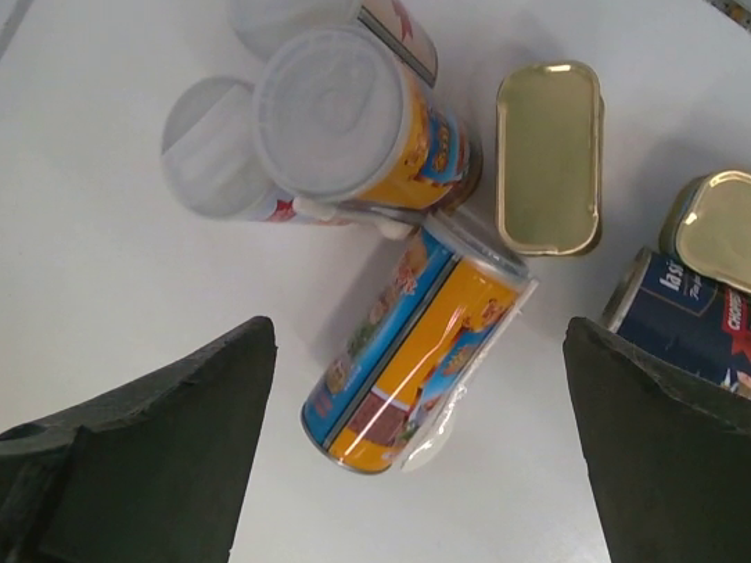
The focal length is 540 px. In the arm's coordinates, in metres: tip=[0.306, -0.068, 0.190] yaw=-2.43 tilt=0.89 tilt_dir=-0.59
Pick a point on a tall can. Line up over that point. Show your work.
Tall can: at (459, 286)
Spot straight below the gripper: (498, 289)
Offset right in the image ≈ -0.019 m
Offset up in the image ≈ 0.001 m
Image right, in the arm's axes = (cos(yaw), sin(yaw)) = (cos(-2.43), sin(-2.43)) = (-0.757, -0.653)
Image up, in the arm's axes = (-sin(yaw), cos(yaw)) = (0.653, -0.757)
Move = offset right · image right + offset up · image up = -0.019 · (-0.757, -0.653) + 0.001 · (0.653, -0.757) = (0.015, 0.012) m
Goal = tip + move = (0.306, -0.068) + (0.015, 0.012) = (0.321, -0.056) m
Distance to move = √(0.015² + 0.012²) = 0.019 m
Lined up before moving (within 0.02 m)? 0.019 < 0.02, so yes
